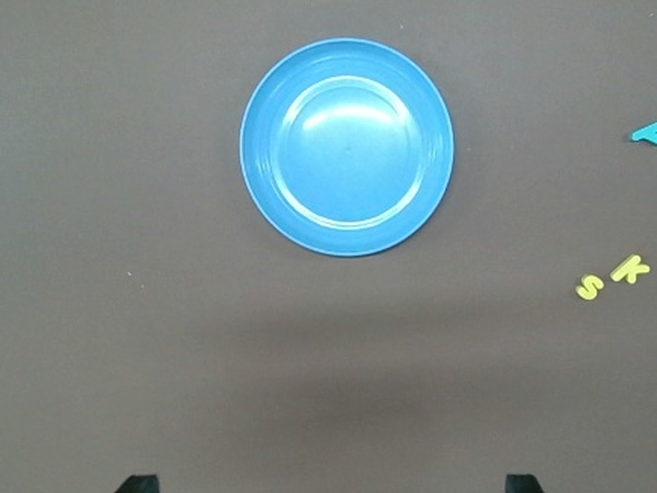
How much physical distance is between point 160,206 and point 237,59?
16.0cm

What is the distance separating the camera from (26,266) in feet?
2.00

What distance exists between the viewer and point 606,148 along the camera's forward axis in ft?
1.78

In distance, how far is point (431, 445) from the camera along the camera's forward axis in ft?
1.95

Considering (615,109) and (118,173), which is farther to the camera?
(118,173)

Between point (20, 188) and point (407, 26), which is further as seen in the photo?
point (20, 188)

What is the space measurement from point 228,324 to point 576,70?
0.42m

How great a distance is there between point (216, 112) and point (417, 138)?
0.636 feet

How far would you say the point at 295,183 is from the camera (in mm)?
568

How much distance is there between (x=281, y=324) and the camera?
1.946 feet

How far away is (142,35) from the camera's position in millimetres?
573

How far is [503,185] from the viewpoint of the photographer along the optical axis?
55.6 centimetres

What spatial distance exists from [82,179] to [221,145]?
14.3 centimetres

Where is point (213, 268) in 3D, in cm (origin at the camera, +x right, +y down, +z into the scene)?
(-11.3, 2.2, 59.3)

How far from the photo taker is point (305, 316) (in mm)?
590

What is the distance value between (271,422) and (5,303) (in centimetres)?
29.8

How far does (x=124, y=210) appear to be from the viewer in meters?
0.59

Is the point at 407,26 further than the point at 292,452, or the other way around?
the point at 292,452

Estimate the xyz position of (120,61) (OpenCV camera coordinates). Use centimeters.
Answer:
(-19.7, -17.6, 57.8)

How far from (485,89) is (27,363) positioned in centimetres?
53.8

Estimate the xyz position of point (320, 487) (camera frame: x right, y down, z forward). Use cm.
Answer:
(-0.7, 25.4, 61.0)
